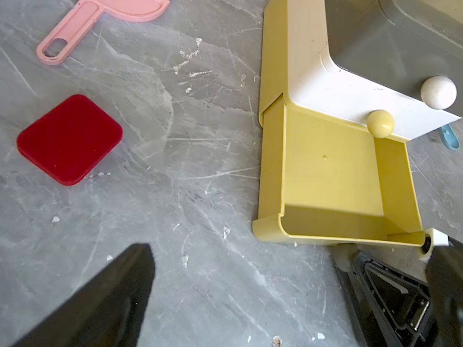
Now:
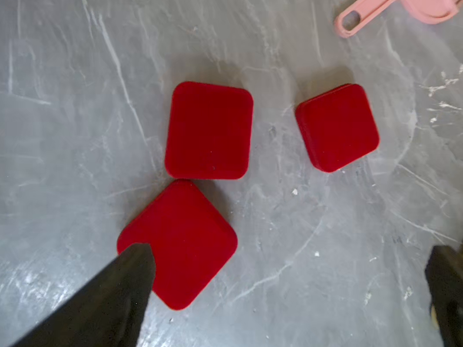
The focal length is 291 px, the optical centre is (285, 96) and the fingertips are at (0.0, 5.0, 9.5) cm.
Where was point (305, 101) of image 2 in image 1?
[20, 135]
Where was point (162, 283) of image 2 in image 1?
out of view
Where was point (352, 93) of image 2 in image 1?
[72, 103]
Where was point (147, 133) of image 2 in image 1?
out of view
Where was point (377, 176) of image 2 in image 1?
[149, 159]
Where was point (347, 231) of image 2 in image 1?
[137, 220]
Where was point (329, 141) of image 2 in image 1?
[62, 155]
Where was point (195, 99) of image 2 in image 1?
out of view
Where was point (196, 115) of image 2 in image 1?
out of view
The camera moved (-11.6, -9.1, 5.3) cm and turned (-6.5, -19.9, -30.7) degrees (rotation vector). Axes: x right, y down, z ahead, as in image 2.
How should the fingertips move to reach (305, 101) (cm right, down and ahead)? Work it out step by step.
In image 1: (20, 135)
Lens distortion: small
Corrected for the turn = (20, 135) rotated by (6.5, 19.9, 30.7) degrees = (180, 8)
Disparity in x = 180 - 305 = -125 px
Pixels from centre = 180 - 285 = -105 px
Depth = (focal length * move right - pixels from centre * move ahead) / disparity = (291 * (-11.6) - (-105) * 5.3) / (-125) = (-3375.6 - (-556.5)) / (-125) = -2819.1 / (-125) = 22.6 cm
Right of the camera = (x - centre x) * depth / focal length = (305 - 285) * 22.6 / 291 = 1.6 cm
Down from the camera = (y - centre y) * depth / focal length = (101 - 96) * 22.6 / 291 = 0.4 cm
From the fingertips = (right, down, depth) - fingertips = (1.6, 0.4, 22.6) - (0.0, 5.0, 9.5) = (1.6, -4.6, 13.1) cm
Would the fingertips close on that exact spot? no
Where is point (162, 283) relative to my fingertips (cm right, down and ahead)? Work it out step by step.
In image 1: out of view, so can't triangulate
Estimated depth: about 17.4 cm
Right of the camera: about -7.4 cm
Down from the camera: about 10.5 cm
From the fingertips = (right, down, depth) - fingertips = (-7.4, 10.5, 17.4) - (0.0, 5.0, 9.5) = (-7.4, 5.5, 7.9) cm
Would the fingertips close on that exact spot? no
